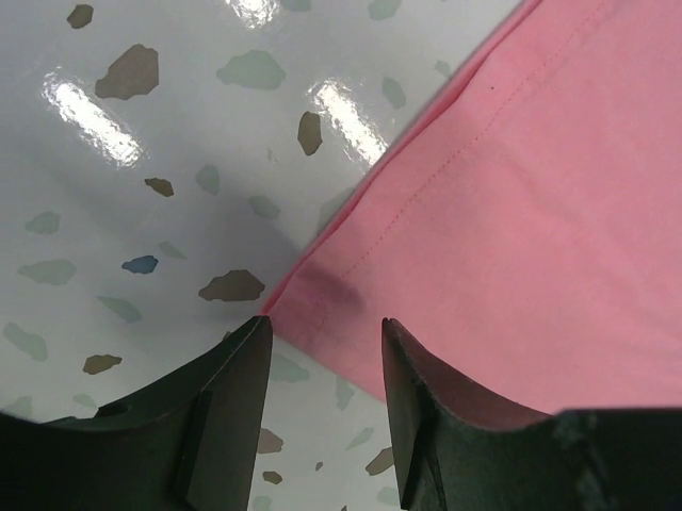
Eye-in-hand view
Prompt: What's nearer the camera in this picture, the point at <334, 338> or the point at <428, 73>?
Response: The point at <428, 73>.

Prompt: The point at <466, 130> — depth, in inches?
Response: 6.0 inches.

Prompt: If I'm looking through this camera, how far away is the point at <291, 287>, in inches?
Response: 6.1 inches.

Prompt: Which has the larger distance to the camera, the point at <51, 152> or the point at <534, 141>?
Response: The point at <534, 141>.

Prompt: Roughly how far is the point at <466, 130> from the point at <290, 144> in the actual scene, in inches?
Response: 2.5 inches.

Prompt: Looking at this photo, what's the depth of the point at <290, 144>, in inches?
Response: 5.4 inches.

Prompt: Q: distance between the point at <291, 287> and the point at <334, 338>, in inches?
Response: 1.1 inches.

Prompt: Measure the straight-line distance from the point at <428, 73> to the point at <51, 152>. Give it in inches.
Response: 4.8 inches.

